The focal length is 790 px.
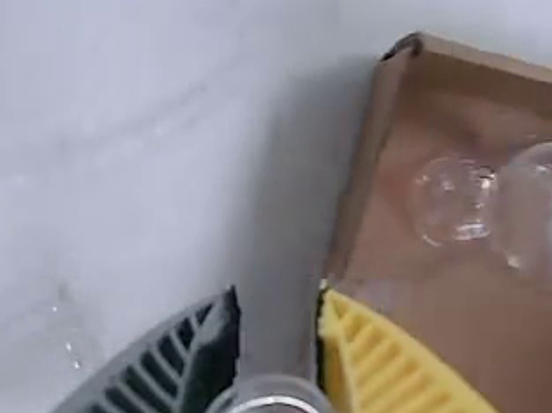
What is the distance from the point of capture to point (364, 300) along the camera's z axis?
294mm

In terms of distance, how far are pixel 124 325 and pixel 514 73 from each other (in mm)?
156

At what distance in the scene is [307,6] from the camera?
284 mm

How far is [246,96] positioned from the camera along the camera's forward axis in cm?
28.3

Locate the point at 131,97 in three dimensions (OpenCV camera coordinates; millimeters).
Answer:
(-50, -38, 279)

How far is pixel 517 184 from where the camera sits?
0.292 metres

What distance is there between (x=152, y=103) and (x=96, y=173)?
0.031 m

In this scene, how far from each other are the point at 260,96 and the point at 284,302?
2.94 inches

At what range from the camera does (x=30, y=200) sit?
0.277 m

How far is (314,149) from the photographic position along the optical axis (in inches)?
11.26

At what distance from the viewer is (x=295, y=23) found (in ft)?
0.930

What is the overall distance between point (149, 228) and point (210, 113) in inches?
1.80

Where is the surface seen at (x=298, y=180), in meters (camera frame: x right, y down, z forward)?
(0.008, -0.009, 0.286)

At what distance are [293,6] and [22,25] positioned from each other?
93mm

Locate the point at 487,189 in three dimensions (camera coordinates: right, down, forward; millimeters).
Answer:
(79, -6, 295)

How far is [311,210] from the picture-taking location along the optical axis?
287 mm

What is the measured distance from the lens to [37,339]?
0.279m

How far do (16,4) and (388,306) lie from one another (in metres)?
0.168
